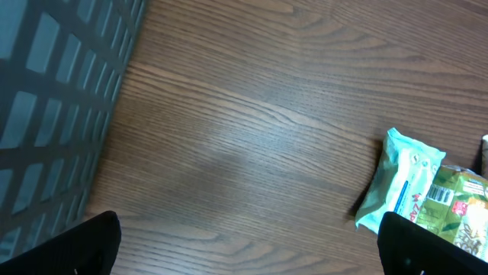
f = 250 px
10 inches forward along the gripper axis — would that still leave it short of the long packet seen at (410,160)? Nope
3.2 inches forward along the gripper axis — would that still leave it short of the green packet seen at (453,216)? Yep
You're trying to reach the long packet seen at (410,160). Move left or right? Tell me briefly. For the long packet seen at (410,160), it's right.
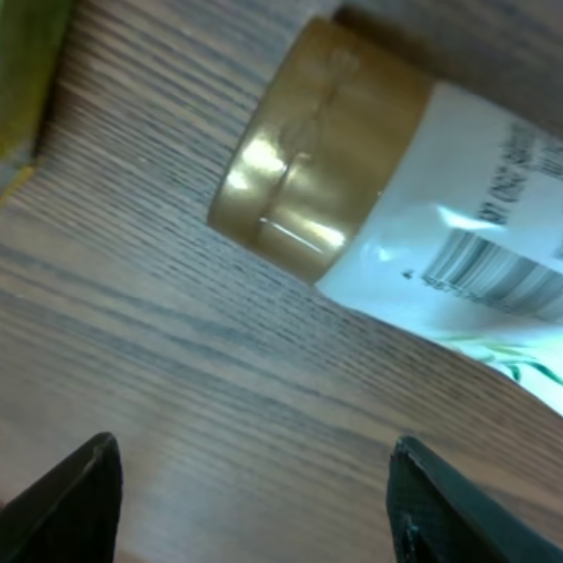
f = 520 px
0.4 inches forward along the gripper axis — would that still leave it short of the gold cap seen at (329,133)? Yep
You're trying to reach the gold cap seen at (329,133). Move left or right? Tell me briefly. For the gold cap seen at (329,133), it's right.
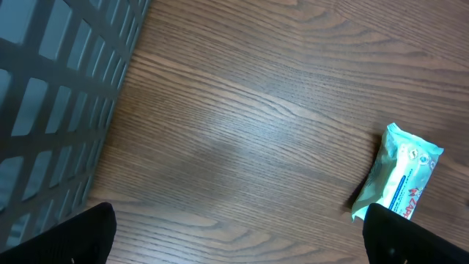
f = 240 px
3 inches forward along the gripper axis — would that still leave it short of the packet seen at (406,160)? Yep
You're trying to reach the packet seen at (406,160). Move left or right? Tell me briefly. For the packet seen at (406,160), it's right.
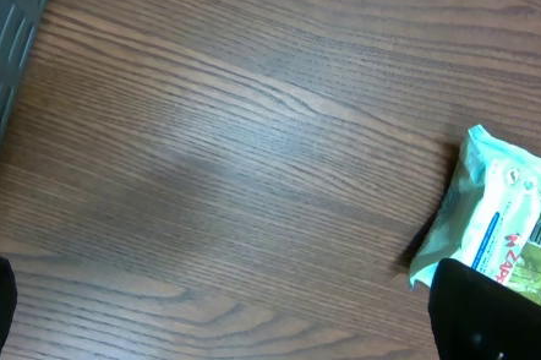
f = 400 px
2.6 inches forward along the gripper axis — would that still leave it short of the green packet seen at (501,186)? Yep
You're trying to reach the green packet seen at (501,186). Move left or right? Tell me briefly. For the green packet seen at (501,186), it's right.
